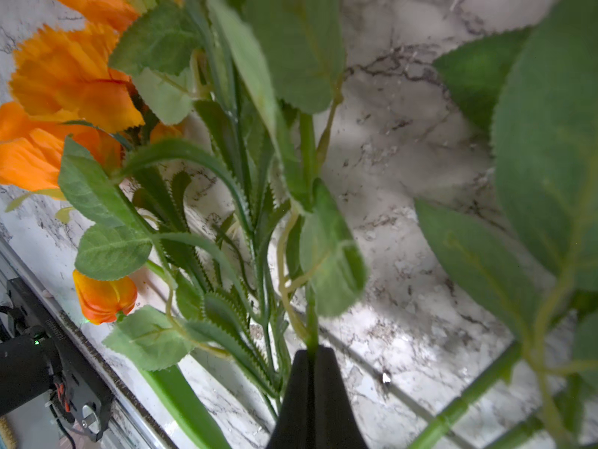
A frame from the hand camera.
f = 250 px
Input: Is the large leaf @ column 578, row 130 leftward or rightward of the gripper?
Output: The large leaf @ column 578, row 130 is positioned to the gripper's right.
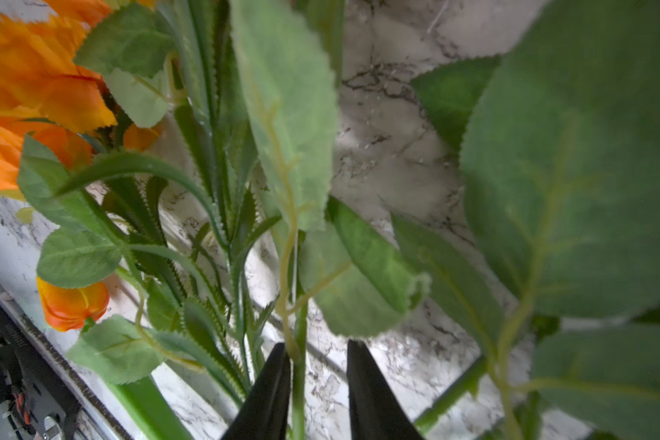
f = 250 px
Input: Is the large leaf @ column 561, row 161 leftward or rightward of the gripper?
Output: The large leaf @ column 561, row 161 is positioned to the gripper's right.
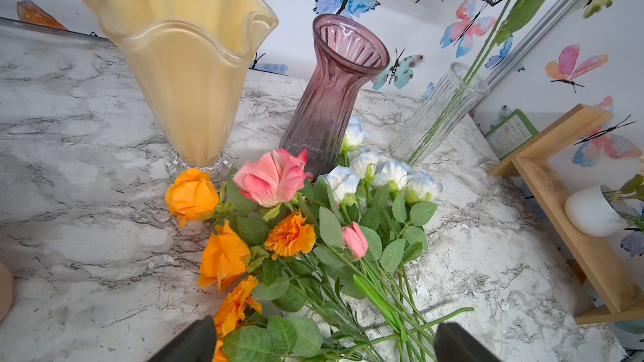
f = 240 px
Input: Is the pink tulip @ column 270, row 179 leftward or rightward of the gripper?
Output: The pink tulip @ column 270, row 179 is positioned to the gripper's left.
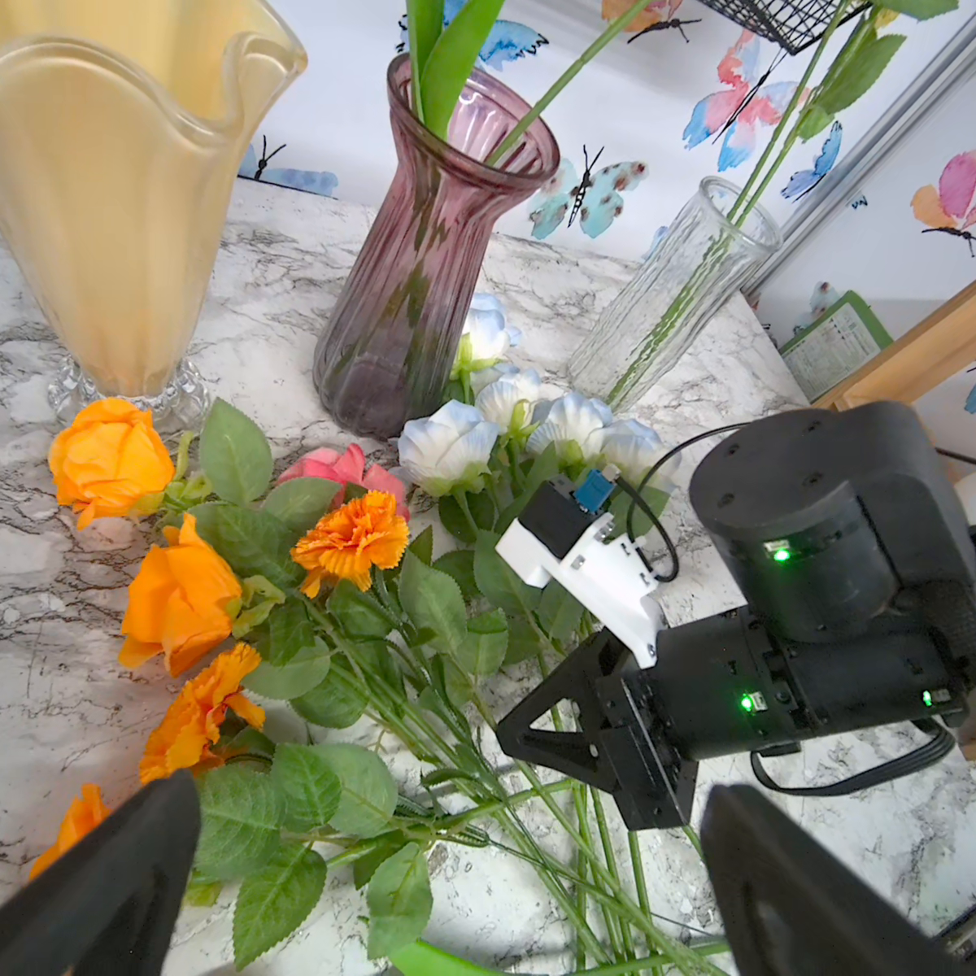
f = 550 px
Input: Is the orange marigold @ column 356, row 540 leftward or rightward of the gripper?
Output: The orange marigold @ column 356, row 540 is positioned to the gripper's left.
